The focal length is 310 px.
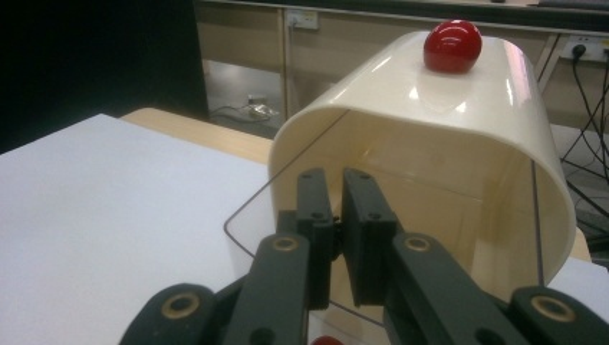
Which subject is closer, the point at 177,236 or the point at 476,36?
the point at 476,36

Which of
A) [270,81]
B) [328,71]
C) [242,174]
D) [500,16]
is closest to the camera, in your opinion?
[242,174]

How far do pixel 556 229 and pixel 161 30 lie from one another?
51.71 inches

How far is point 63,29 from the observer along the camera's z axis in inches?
34.01

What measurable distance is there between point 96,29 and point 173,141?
701 mm

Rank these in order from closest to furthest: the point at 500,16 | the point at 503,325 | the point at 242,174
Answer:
the point at 503,325 < the point at 242,174 < the point at 500,16

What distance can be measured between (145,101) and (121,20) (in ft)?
0.907

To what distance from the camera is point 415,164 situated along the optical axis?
0.895 feet

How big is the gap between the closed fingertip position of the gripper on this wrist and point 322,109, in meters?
0.038

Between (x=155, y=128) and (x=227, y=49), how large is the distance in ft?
4.730

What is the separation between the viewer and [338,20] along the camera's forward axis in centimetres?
147.1

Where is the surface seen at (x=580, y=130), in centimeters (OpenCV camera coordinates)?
(110.0, -16.7, 123.1)

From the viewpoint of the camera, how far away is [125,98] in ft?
3.563

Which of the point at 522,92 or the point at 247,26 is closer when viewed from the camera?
the point at 522,92

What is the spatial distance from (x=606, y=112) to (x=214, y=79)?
7.527ft

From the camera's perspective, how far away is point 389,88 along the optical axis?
0.139 m

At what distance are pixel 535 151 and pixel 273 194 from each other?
0.115m

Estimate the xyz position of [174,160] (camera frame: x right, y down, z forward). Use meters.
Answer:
(-0.198, -0.018, 0.477)

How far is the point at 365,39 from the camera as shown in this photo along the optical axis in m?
1.461

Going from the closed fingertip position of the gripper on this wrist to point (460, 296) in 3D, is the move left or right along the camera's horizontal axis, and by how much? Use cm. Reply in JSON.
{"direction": "right", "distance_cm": 1.8}

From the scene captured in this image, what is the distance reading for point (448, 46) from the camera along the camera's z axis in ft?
0.470

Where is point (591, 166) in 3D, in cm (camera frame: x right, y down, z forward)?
(119.7, -2.6, 129.3)

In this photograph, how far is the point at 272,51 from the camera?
67.77 inches

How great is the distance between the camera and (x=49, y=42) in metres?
0.842

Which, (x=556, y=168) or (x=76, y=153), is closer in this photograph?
(x=556, y=168)

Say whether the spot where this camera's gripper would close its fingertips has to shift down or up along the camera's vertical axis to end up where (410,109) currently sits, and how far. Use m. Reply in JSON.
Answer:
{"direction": "up", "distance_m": 0.031}

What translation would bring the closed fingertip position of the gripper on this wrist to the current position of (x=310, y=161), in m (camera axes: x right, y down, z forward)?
(-0.004, -0.013, 0.087)
